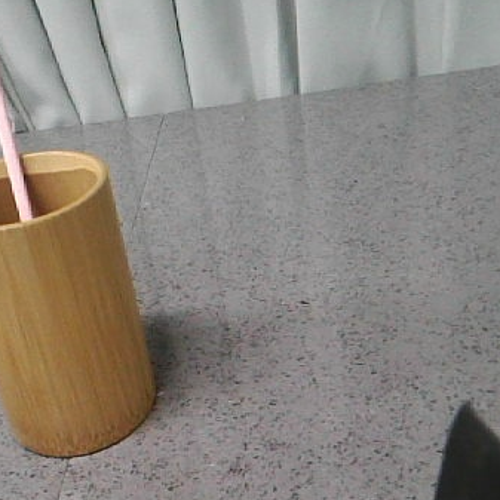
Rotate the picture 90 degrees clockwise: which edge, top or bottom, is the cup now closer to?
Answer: top
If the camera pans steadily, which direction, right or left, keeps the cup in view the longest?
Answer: left
